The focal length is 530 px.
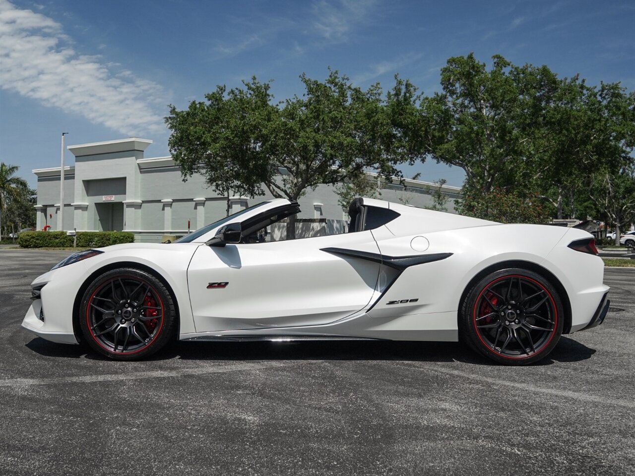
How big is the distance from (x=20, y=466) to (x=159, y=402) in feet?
3.14

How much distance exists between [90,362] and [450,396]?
8.96 feet

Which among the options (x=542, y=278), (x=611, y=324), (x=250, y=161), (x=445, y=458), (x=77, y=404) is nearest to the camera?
(x=445, y=458)

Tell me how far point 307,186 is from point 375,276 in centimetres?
2342

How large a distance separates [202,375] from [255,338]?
49cm

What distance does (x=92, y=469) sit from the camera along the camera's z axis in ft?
7.54

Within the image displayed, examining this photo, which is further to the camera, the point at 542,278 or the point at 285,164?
the point at 285,164

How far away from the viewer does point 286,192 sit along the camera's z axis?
1073 inches

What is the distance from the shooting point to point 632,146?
28.5m

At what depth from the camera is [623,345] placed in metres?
4.95

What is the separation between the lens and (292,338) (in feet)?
13.4

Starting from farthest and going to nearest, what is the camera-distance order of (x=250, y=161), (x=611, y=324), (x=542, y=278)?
(x=250, y=161) > (x=611, y=324) > (x=542, y=278)

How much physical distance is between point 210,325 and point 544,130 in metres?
27.7

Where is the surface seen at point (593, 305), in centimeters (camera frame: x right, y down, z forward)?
(217, 53, 421)

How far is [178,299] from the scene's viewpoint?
416cm

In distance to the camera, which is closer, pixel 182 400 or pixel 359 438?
pixel 359 438

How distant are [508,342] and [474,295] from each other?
47cm

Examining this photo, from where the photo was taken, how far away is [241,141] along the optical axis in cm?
2430

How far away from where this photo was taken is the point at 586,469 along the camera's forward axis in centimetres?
234

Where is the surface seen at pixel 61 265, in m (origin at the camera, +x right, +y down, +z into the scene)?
(-2.09, 0.22, 4.37)

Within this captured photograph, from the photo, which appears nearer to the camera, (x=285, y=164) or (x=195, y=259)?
(x=195, y=259)

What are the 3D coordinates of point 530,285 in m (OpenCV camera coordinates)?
(1.66, 0.37, 4.16)

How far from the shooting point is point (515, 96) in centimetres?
2680
